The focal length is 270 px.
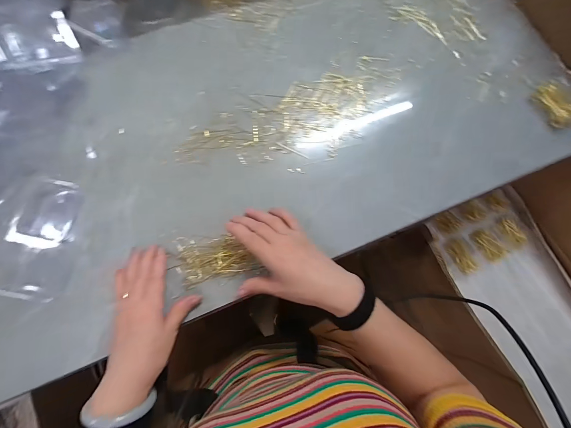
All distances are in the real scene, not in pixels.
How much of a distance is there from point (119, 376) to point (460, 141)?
22.22 inches

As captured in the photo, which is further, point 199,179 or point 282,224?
point 199,179

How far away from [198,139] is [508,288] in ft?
2.273

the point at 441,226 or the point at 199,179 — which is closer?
the point at 199,179

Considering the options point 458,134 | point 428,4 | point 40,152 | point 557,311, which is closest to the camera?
point 40,152

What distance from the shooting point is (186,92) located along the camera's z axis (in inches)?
16.75

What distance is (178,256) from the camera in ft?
1.189

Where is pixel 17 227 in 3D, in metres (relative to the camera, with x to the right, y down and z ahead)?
(-0.357, 0.018, 0.357)

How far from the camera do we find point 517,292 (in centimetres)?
57.5

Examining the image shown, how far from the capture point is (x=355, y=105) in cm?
43.7

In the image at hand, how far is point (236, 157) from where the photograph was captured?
0.400 metres

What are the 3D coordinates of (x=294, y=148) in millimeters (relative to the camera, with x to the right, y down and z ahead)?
(14, -100, 409)

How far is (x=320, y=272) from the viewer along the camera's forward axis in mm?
314

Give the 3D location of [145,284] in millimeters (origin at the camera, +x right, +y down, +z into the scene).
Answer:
(-168, 85, 322)

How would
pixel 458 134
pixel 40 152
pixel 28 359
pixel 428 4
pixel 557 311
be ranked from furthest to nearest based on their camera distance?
pixel 557 311 > pixel 428 4 > pixel 458 134 > pixel 40 152 > pixel 28 359

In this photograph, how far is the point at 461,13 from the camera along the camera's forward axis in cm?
50.0

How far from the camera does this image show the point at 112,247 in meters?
0.364

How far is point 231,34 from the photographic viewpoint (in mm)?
456

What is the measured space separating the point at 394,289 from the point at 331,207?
43.9cm

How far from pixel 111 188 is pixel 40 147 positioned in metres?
0.121

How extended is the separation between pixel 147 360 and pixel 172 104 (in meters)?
0.356

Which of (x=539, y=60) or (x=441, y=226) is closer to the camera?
(x=539, y=60)

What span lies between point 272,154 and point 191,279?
0.694 feet
